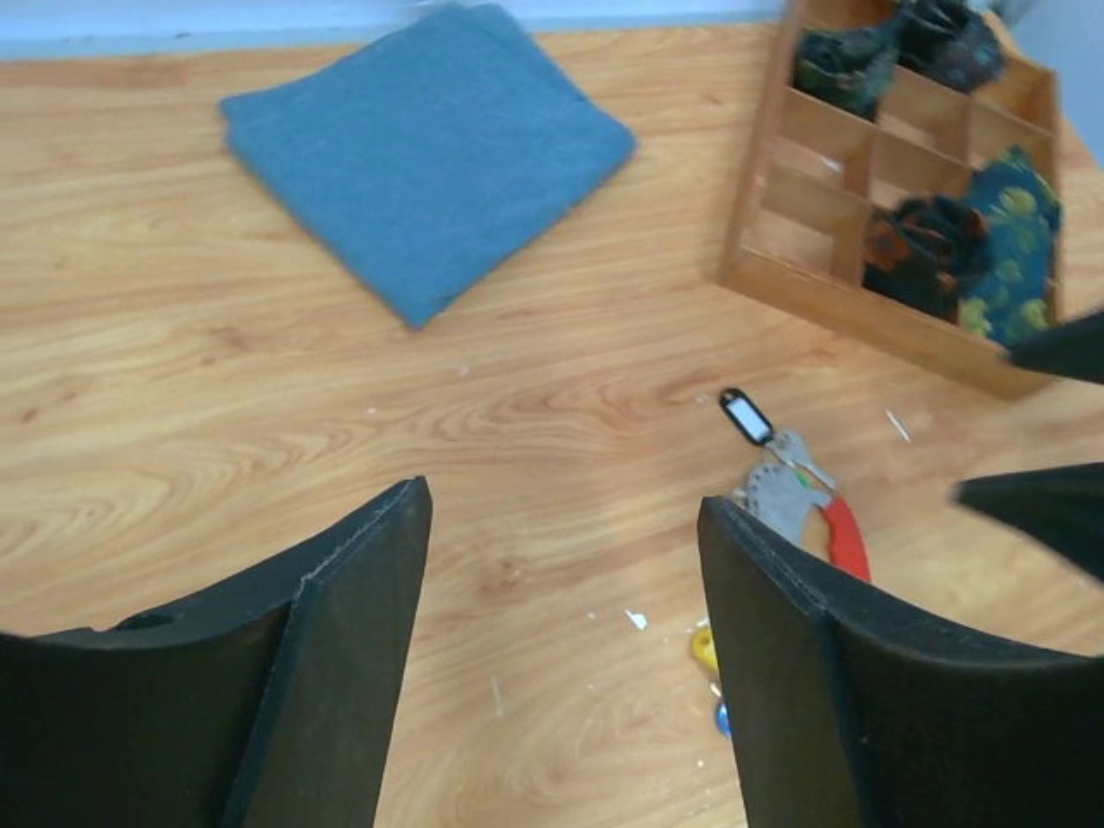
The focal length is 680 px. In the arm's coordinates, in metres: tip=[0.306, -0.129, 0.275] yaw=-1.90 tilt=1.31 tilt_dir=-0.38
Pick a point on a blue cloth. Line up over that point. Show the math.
Blue cloth: at (442, 145)
Where the gripper would land: (472, 642)
Offset right in the image ≈ -0.052 m
Offset up in the image ≈ 0.335 m
Image right, in the arm's axes = (cos(yaw), sin(yaw)) = (cos(-1.90), sin(-1.90)) = (-0.323, -0.946)
Image up, in the arm's axes = (-sin(yaw), cos(yaw)) = (0.946, -0.323)
Move = offset right · image right + offset up · image up = -0.052 · (-0.323, -0.946) + 0.335 · (0.946, -0.323) = (0.334, -0.059) m
Target = tip + move = (0.306, -0.129) + (0.334, -0.059) = (0.640, -0.188) m
Distance to move = √(0.334² + (-0.059)²) = 0.339 m
Already lined up (within 0.02 m)? 0.339 ≥ 0.02, so no
